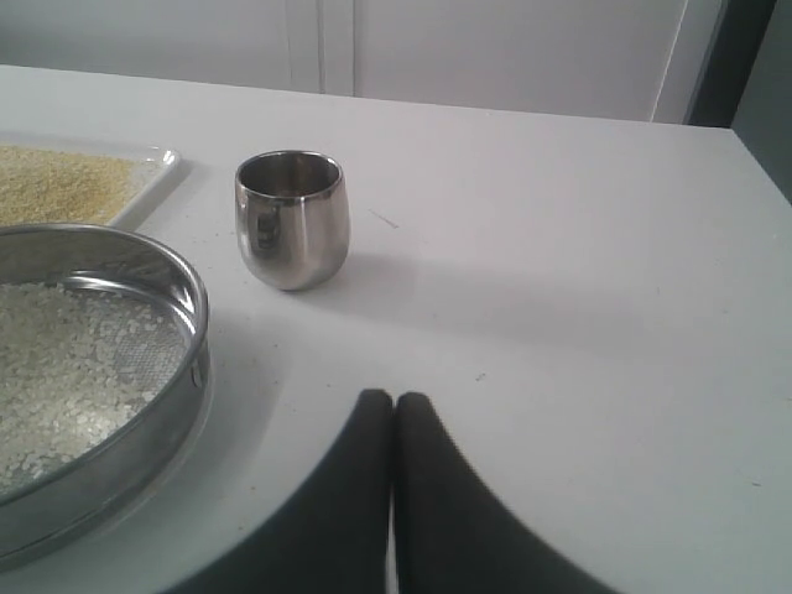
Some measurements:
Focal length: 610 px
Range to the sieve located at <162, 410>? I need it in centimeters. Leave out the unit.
29
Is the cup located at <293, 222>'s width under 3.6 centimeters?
No
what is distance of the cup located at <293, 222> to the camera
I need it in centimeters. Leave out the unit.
38
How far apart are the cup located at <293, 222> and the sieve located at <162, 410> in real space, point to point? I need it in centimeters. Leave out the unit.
14
